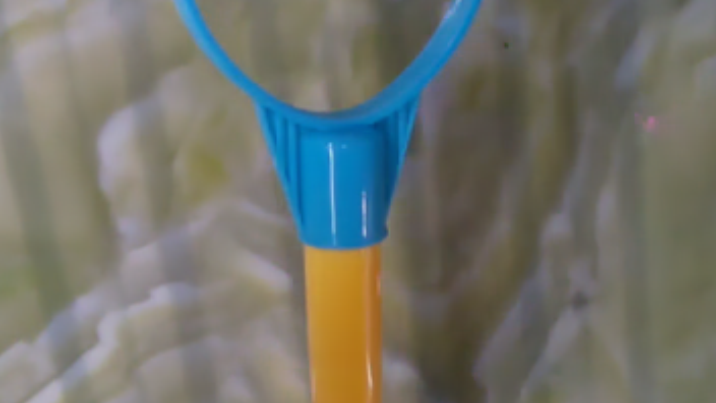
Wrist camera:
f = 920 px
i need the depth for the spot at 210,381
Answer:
31.4 centimetres
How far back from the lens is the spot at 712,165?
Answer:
32.6 centimetres
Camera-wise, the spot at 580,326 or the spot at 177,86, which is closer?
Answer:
the spot at 177,86
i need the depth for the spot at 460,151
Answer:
30.9 centimetres
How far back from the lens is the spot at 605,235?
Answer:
32.6 centimetres
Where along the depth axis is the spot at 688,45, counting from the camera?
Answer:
31.3 centimetres
